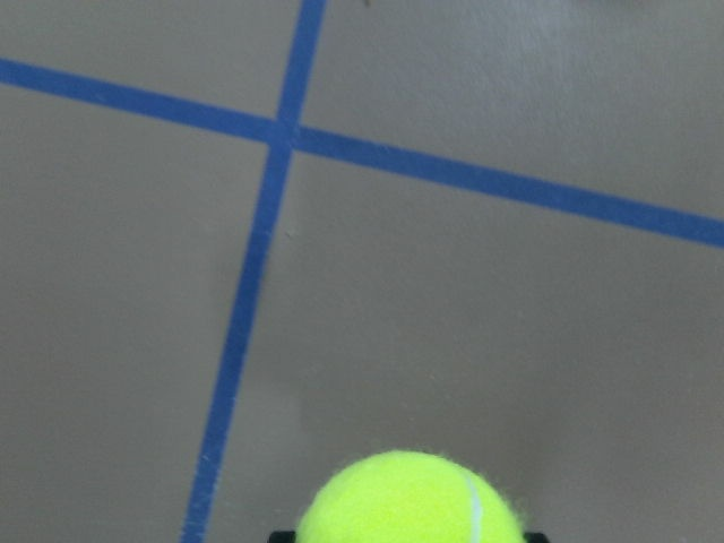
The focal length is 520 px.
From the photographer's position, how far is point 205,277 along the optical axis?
24.9 centimetres

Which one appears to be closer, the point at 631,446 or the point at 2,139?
the point at 631,446

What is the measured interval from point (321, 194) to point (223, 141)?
5.4 centimetres

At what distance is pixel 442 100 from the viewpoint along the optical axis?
239mm

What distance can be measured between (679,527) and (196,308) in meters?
0.237

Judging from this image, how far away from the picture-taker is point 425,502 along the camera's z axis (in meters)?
0.126

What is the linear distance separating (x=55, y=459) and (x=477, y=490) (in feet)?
0.721

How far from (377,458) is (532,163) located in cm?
15.4

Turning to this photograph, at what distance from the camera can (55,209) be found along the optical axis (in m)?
0.258

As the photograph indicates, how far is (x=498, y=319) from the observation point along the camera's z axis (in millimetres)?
234

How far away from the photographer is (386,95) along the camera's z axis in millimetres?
242

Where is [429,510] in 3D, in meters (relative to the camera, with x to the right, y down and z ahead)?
(0.016, 0.058, 0.125)

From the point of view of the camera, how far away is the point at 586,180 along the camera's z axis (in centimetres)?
23.2

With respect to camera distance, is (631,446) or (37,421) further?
(37,421)

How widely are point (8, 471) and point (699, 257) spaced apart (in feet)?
1.116

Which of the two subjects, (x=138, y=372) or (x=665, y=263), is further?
(x=138, y=372)

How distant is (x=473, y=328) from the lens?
23.5 centimetres

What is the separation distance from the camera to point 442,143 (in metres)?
0.239

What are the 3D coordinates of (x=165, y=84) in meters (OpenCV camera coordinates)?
(-0.096, -0.090, 0.253)

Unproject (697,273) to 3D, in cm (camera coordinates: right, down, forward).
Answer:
(14.5, 0.2, 22.6)
